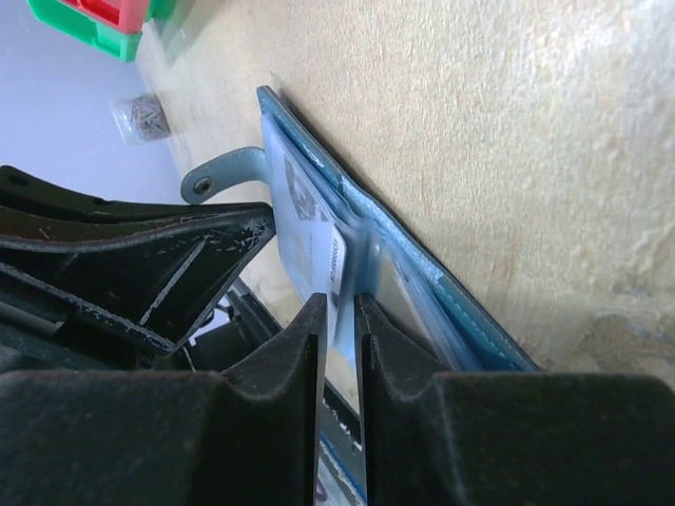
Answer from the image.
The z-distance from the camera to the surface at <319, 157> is 13.1 cm.
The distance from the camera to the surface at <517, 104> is 6.7 cm.
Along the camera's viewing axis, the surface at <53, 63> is 57.4 cm out.
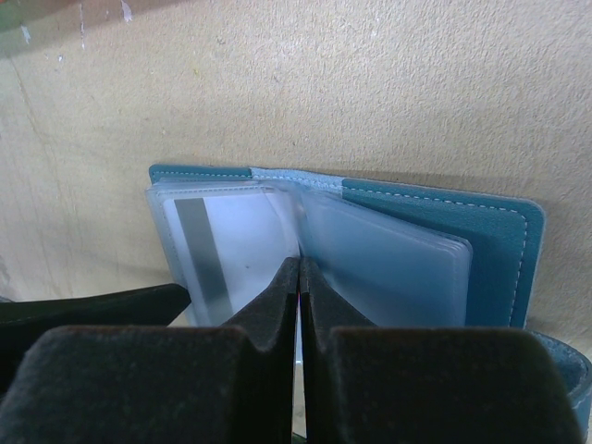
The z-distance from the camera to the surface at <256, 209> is 14.4 cm.
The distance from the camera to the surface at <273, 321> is 8.2 cm.
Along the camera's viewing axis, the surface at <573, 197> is 10.0 cm out.
